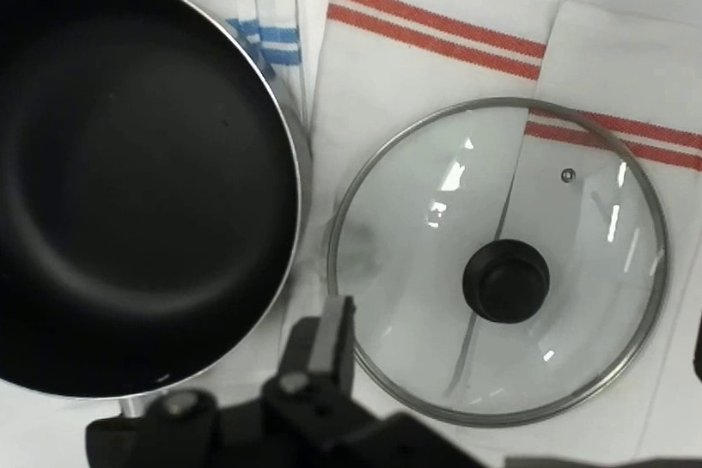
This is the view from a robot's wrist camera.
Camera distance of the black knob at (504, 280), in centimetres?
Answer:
42.8
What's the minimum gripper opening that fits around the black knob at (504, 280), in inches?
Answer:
2.3
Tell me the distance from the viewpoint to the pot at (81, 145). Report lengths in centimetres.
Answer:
44.5
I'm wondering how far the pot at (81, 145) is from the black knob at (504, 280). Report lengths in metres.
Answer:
0.311
